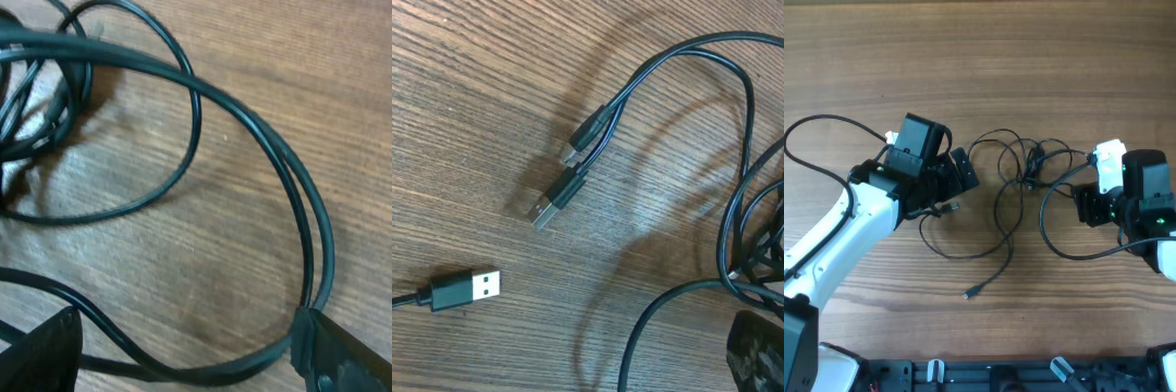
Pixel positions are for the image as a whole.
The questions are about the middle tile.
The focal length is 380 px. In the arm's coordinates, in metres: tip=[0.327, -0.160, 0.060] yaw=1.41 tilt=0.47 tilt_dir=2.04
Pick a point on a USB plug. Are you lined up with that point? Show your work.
USB plug: pixel (465, 288)
Going straight down, the gripper lands at: (483, 241)
Offset right in the image ≈ -0.009 m
Offset up in the image ≈ -0.018 m
Image right, in the arm's axes = (cos(yaw), sin(yaw)) = (cos(1.41), sin(1.41)) = (0.160, 0.987)
Image up, in the arm's axes = (-sin(yaw), cos(yaw)) = (-0.987, 0.160)
Move = offset right × image right + offset up × image up = -0.009 × (0.160, 0.987) + (-0.018) × (-0.987, 0.160) = (0.016, -0.012) m
New position = tip + move = (0.327, -0.160) + (0.016, -0.012) = (0.343, -0.172) m
Length of the move = √(0.016² + (-0.012)²) = 0.02000 m
Lined up (within 0.02 m)? 0.02000 ≥ 0.02, so no
